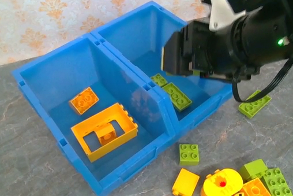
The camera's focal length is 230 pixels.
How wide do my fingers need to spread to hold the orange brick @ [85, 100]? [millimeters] 49 mm.
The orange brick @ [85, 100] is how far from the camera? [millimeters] 443 mm.
